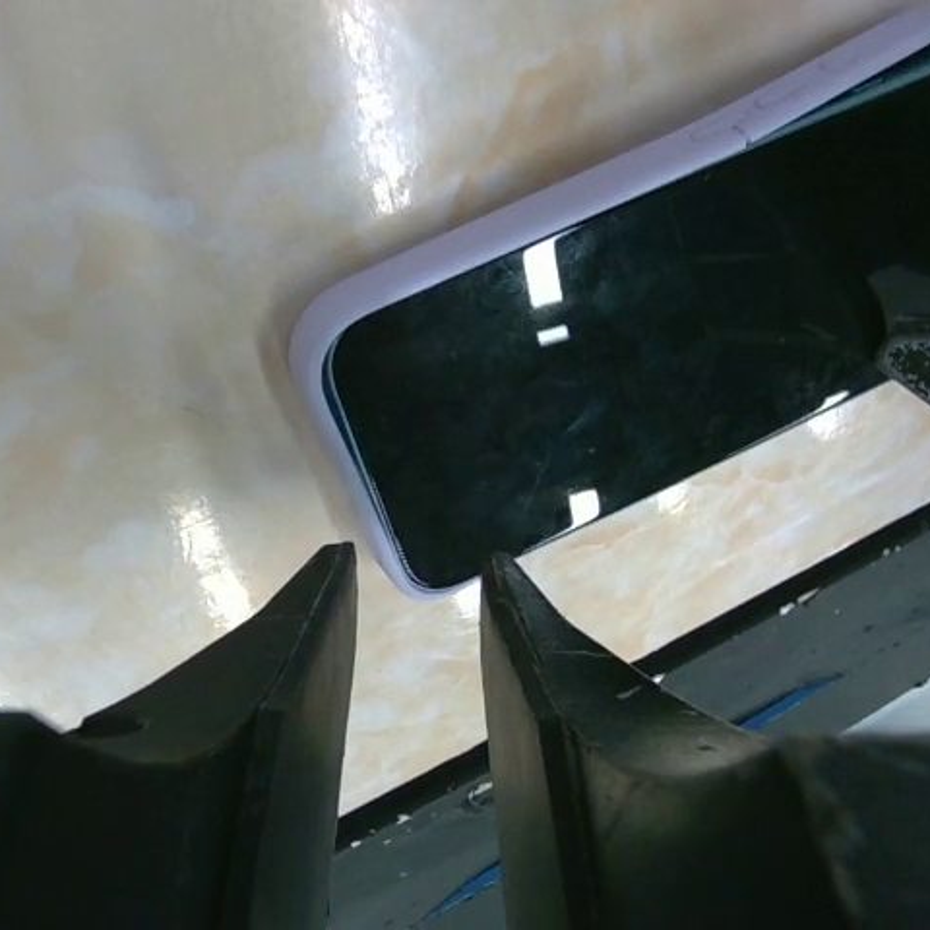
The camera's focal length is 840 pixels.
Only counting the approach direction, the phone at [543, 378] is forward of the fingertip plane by 34 mm.
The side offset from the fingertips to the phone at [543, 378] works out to 25 mm to the right.
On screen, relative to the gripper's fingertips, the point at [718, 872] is lower.
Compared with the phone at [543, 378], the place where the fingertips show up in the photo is lower.
